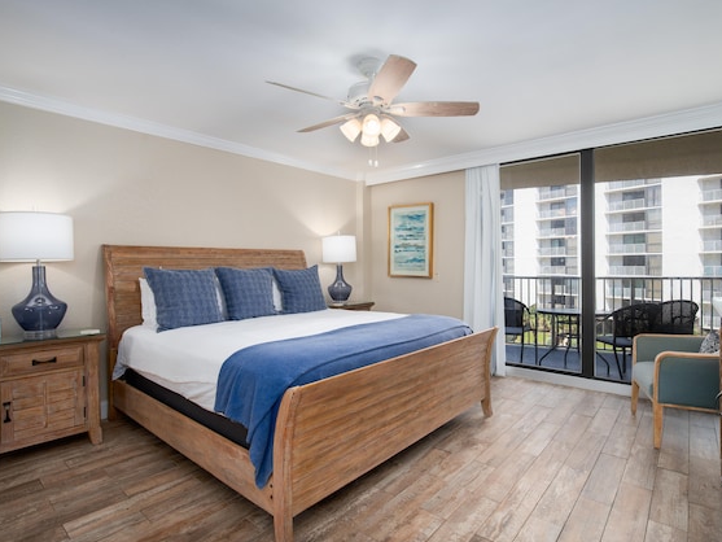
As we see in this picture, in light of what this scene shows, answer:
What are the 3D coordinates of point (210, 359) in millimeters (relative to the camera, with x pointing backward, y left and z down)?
(-2124, 798, 471)

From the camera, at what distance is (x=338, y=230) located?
522cm

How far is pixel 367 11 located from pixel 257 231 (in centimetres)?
278

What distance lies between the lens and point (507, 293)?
15.2 feet

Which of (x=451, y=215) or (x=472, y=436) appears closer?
(x=472, y=436)

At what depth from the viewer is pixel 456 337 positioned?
115 inches

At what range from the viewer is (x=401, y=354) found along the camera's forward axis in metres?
2.38

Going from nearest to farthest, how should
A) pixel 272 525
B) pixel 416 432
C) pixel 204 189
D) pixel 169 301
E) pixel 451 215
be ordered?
pixel 272 525, pixel 416 432, pixel 169 301, pixel 204 189, pixel 451 215

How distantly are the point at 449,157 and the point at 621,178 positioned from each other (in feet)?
5.70

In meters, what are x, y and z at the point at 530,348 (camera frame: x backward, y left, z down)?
(-4.89, -2.11, 0.96)

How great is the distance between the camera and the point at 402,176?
16.5 feet

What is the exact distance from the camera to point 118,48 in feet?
7.49

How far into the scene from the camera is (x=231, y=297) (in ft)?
11.0

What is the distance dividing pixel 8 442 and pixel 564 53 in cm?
406

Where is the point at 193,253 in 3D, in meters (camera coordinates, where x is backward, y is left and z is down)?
(-3.70, 1.55, -0.16)

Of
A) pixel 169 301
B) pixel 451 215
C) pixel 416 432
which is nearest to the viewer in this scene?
pixel 416 432

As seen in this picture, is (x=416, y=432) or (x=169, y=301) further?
(x=169, y=301)

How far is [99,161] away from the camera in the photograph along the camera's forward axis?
126 inches

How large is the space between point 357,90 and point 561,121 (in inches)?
80.0

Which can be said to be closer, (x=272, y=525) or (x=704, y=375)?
(x=272, y=525)

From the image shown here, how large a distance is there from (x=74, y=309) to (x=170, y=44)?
2.13 meters

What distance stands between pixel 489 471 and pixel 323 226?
343 cm

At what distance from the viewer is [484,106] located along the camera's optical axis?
122 inches
